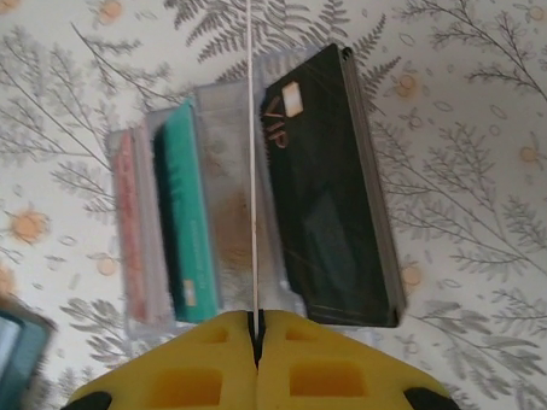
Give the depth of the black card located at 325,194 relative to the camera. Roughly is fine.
Approximately 15 cm.
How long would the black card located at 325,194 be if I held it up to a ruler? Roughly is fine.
Estimated 9 cm.
